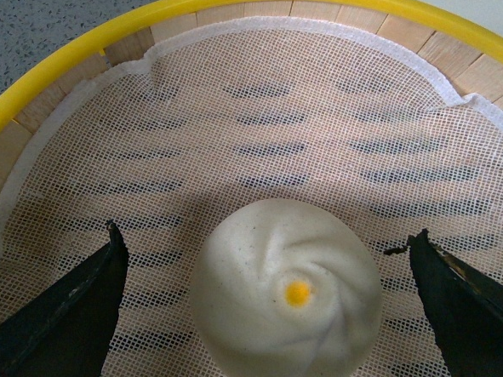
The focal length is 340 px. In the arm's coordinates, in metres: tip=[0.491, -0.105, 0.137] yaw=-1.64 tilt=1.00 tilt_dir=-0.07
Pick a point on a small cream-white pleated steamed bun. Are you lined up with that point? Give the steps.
Small cream-white pleated steamed bun: at (285, 287)
Spot straight below the gripper: (264, 249)
Gap right in the image ≈ 0.003 m
Gap up in the image ≈ -0.013 m
Image right, in the arm's axes = (cos(yaw), sin(yaw)) = (cos(-1.64), sin(-1.64)) = (-0.069, -0.998)
Image up, in the arm's axes = (-sin(yaw), cos(yaw)) = (0.998, -0.069)
Move = gap right · image right + gap up · image up = 0.003 · (-0.069, -0.998) + (-0.013) · (0.998, -0.069) = (-0.013, -0.002) m
Target = tip + move = (0.491, -0.105) + (-0.013, -0.002) = (0.478, -0.107) m
Length of the move = √((-0.013)² + (-0.002)²) = 0.013 m
Lined up (within 0.02 m)? 0.013 < 0.02, so yes
